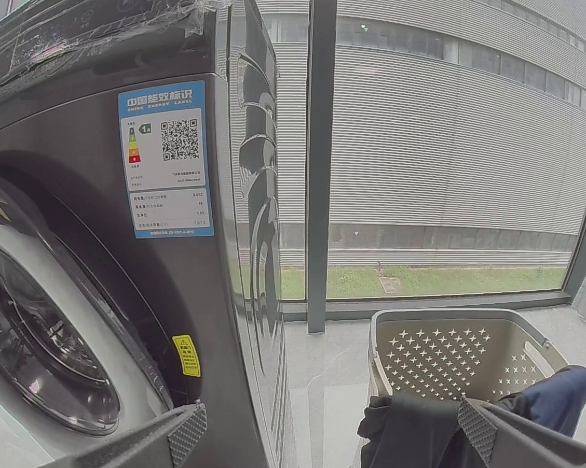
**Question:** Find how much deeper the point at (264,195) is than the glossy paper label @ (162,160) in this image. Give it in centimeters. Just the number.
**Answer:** 19.0

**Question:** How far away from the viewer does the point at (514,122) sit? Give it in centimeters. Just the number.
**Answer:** 86.0

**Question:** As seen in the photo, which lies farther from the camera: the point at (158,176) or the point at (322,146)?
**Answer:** point at (322,146)

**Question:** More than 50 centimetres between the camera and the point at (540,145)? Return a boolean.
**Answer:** True

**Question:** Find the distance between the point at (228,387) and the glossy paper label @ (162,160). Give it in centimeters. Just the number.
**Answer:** 22.2

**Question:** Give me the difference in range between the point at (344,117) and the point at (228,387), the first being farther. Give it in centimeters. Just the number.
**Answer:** 64.5

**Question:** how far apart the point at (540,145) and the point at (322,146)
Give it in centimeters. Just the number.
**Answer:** 99.5

